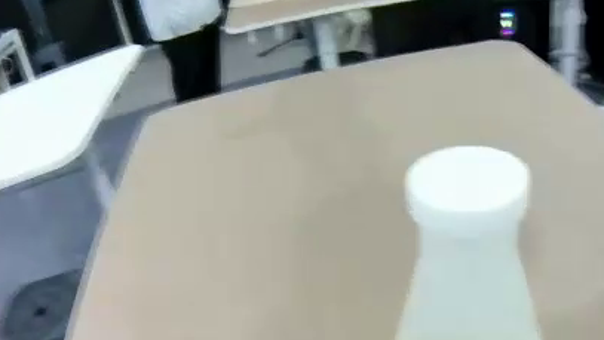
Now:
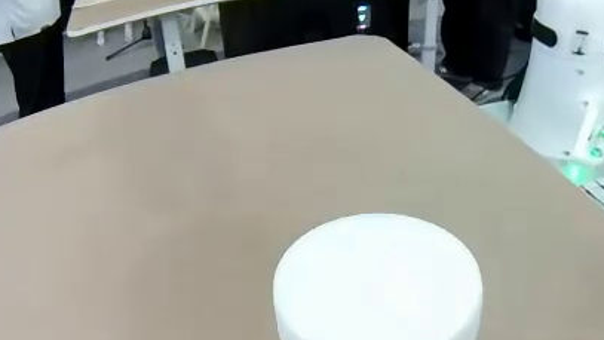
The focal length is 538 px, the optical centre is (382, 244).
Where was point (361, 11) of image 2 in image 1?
[505, 17]
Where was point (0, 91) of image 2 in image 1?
[156, 81]
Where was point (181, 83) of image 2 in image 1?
[333, 79]
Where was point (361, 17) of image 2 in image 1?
[505, 23]
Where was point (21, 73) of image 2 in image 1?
[178, 67]
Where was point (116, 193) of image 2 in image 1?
[286, 161]
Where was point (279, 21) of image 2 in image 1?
[426, 25]
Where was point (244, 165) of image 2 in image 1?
[392, 144]
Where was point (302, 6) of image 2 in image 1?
[447, 12]
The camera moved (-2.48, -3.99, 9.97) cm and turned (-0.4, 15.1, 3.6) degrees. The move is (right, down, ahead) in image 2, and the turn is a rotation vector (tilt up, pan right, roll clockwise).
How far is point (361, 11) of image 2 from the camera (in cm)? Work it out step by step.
Match in image 1: (505, 17)
Lens distortion: too large to triangulate
Estimated depth: about 237.1 cm
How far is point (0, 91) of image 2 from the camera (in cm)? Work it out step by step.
Match in image 1: (156, 81)
Lens distortion: too large to triangulate
Estimated depth: about 289.9 cm
